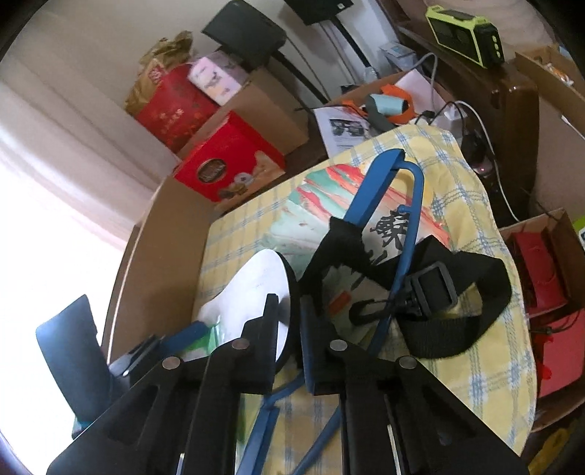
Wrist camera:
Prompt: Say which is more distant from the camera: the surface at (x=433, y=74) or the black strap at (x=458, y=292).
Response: The surface at (x=433, y=74).

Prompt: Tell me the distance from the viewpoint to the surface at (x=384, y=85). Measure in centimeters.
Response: About 50.1 centimeters.

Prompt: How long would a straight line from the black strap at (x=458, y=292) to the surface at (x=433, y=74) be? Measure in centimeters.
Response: About 59.8 centimeters.

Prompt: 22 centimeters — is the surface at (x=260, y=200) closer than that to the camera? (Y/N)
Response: N.

